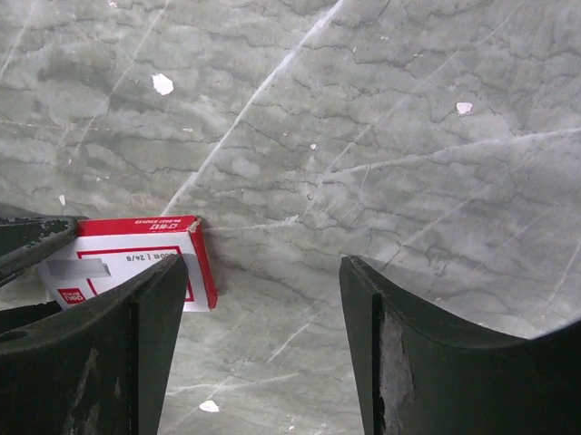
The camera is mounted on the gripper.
how much farther is the point at [347, 399] compared to the point at [284, 64]
In cm, please. Around 6.1 cm.
does the point at [259, 347] exceed 8 cm in distance from the camera
Answer yes or no. Yes.
Give me the range from the camera to the point at [171, 112]. In cm, please. Around 13.6 cm.
Camera distance of the point at [34, 198]? In cm, please. Around 16.1 cm.
What's the distance from my viewpoint to the point at [35, 315]? In cm, please. Around 16.8 cm.
